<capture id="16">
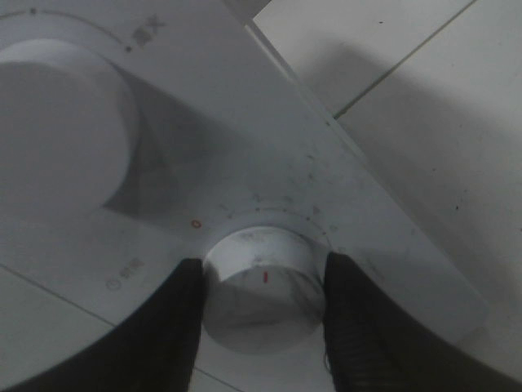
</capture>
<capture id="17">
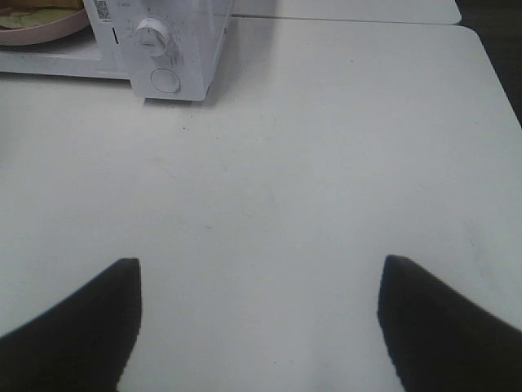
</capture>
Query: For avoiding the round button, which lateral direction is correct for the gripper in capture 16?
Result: Right.
